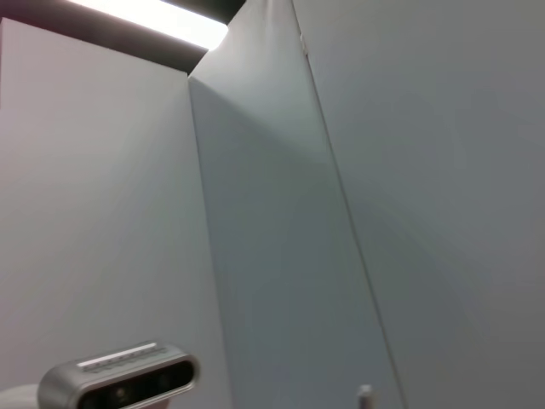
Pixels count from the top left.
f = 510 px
1. Nearer to camera: the spot at (432, 304), or the spot at (299, 136)? Reply in plain English.
Of the spot at (299, 136) and the spot at (432, 304), the one nearer the lens is the spot at (432, 304).
2. the depth at the spot at (185, 77)? Reply in plain English.
Looking through the camera, the spot at (185, 77) is about 122.9 cm away.
3. Which lies at a shorter distance from the camera: the spot at (223, 359) or the spot at (444, 50)? Reply in plain English.
For the spot at (223, 359) versus the spot at (444, 50), closer to the camera is the spot at (444, 50).
4. i need the depth for the spot at (477, 158)
Reply in plain English.
The depth of the spot at (477, 158) is 61.2 cm.
5. Estimate the distance between the camera and the spot at (133, 259). Reply in plain English.
The distance between the lens and the spot at (133, 259) is 94.6 cm.
